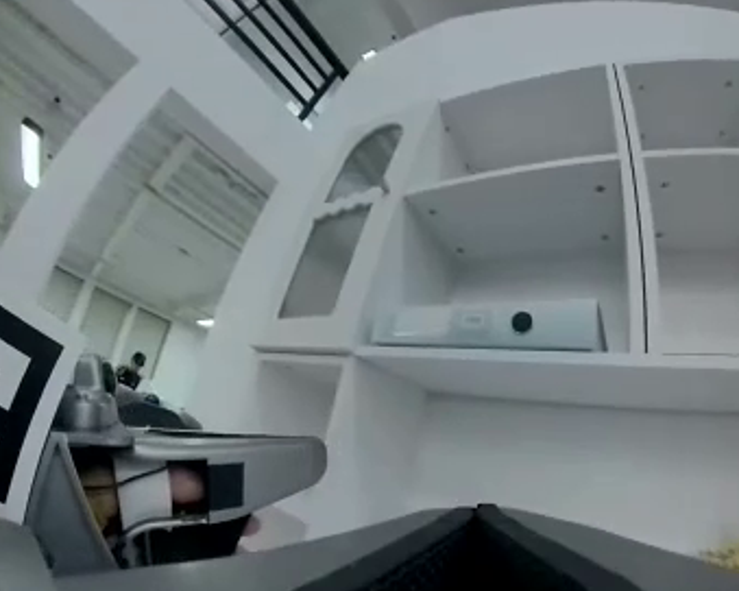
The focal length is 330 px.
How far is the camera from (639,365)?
24.7 cm

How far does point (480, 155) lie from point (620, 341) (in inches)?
23.69

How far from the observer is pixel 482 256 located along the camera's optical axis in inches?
27.88

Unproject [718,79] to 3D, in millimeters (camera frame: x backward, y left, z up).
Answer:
(-362, -616, 470)

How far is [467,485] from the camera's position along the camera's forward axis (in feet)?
1.661

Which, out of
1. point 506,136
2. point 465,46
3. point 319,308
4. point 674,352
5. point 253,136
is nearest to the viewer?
point 674,352

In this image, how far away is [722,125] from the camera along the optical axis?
1.370 feet

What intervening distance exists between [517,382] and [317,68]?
2822 millimetres

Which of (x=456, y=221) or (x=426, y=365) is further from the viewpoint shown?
(x=456, y=221)

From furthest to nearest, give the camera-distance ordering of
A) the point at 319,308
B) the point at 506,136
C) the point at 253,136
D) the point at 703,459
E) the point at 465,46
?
the point at 253,136 → the point at 465,46 → the point at 506,136 → the point at 319,308 → the point at 703,459

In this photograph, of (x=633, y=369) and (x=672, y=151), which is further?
(x=672, y=151)

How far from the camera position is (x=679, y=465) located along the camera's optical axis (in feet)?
0.987

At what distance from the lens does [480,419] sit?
55.0 cm

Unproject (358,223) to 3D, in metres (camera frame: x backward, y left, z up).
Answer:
(-0.667, 0.024, 0.141)

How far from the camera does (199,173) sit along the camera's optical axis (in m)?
2.496

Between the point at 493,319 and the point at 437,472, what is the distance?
0.356 m

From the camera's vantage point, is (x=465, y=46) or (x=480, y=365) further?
(x=465, y=46)

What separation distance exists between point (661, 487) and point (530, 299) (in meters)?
0.421

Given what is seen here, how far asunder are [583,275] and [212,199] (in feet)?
9.415

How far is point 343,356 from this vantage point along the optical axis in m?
0.522

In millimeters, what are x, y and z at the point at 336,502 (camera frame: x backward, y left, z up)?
(-446, 64, -301)

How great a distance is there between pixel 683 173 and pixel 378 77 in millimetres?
2009

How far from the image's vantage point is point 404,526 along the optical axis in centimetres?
8.6
